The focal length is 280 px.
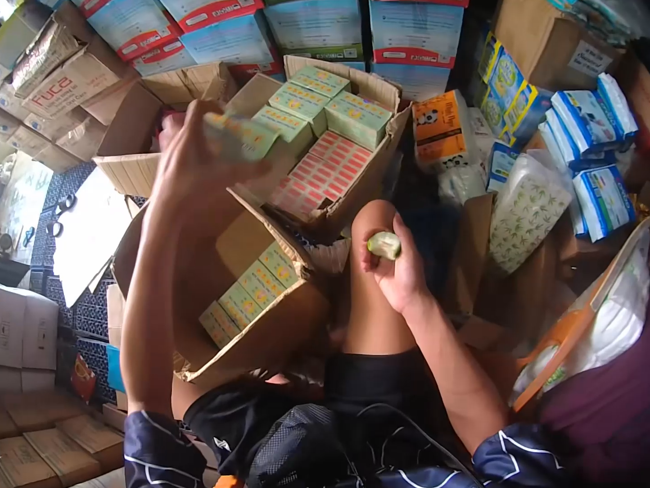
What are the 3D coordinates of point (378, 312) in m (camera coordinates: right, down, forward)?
(0.085, 0.107, 0.422)

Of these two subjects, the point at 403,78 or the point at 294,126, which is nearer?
the point at 294,126

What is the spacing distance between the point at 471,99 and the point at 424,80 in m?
0.365

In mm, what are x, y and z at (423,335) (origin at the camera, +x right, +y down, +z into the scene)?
(136, 122, 346)

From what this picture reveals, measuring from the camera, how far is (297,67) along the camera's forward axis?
0.636 meters

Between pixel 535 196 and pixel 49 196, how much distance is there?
2.776 m

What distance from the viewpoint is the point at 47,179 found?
1581 millimetres

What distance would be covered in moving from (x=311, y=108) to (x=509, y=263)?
2.312 feet

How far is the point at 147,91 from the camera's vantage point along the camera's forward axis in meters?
0.825

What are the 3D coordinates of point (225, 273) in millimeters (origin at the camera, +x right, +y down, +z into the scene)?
(-279, 84, 745)

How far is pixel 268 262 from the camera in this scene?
0.636 m

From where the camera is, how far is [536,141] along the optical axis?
26.97 inches

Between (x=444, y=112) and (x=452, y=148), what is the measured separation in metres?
0.157

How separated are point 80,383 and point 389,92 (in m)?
1.811

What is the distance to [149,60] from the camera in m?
0.735

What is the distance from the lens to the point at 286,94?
0.595 m

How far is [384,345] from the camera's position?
41.8 cm

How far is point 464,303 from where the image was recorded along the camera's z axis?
611mm

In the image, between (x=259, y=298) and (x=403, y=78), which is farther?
(x=403, y=78)

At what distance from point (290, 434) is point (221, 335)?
33.9 cm
